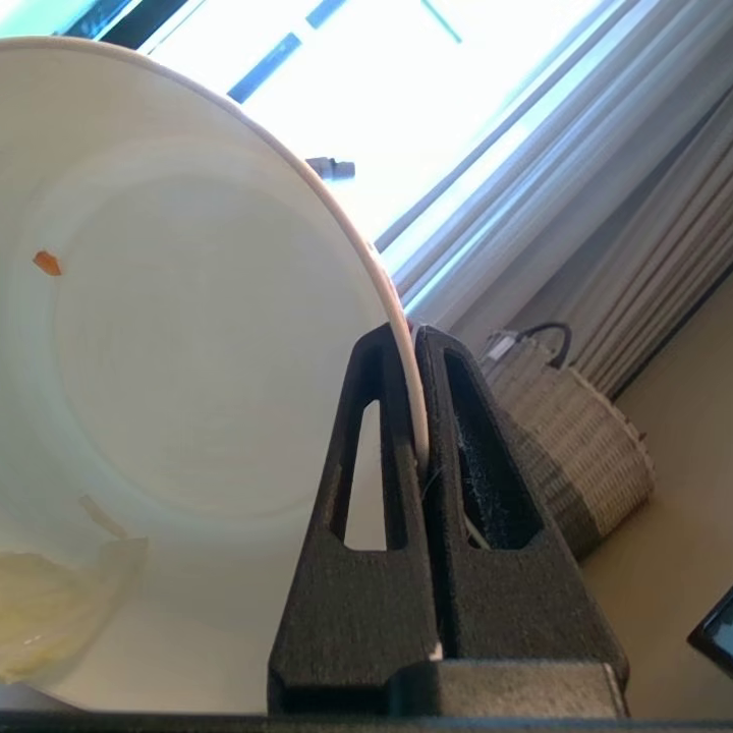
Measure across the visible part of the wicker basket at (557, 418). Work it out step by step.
Physical span ≈ 43.5 cm
Endpoints: (502, 332), (623, 519)
Span in pixels = √((623 − 502)² + (519 − 332)²) = 223 px
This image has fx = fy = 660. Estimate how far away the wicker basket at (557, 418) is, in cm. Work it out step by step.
Distance = focal length × physical span ÷ span in pixels = 660 × 43.5 ÷ 223 = 128.7 cm
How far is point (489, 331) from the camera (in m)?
1.666
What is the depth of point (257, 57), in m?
1.644
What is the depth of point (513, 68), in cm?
177.5
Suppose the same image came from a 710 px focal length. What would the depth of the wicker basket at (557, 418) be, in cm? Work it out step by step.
Distance = focal length × physical span ÷ span in pixels = 710 × 43.5 ÷ 223 = 138.5 cm
